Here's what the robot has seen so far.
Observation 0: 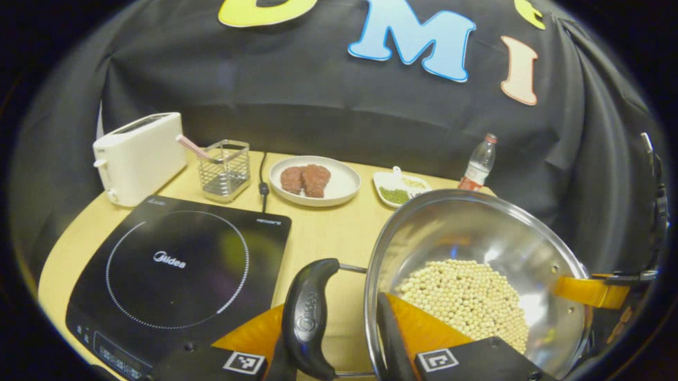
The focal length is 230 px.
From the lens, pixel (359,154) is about sixty-six centimetres away.
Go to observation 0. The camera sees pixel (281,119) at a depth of sixty centimetres.
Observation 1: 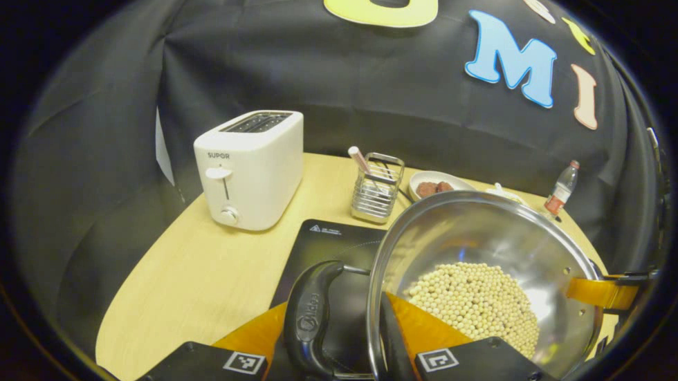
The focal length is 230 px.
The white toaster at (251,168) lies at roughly twenty-nine centimetres from the camera.
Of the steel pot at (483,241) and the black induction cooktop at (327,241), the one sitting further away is the black induction cooktop.
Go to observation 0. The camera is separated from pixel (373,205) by forty-eight centimetres.
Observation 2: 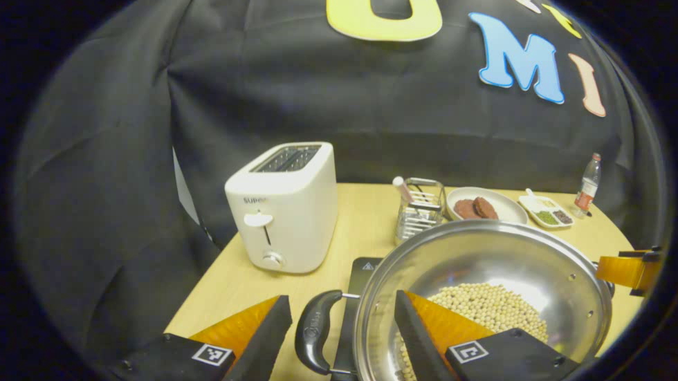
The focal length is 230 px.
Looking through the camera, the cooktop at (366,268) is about twenty-eight centimetres away.
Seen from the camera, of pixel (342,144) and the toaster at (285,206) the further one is pixel (342,144).
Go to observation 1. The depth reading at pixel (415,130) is fifty-nine centimetres.
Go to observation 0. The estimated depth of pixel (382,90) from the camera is fifty-five centimetres.
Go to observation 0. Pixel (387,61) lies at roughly fifty-one centimetres from the camera.
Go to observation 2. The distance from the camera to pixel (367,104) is fifty-two centimetres.
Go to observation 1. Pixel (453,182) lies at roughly fifty-seven centimetres from the camera.
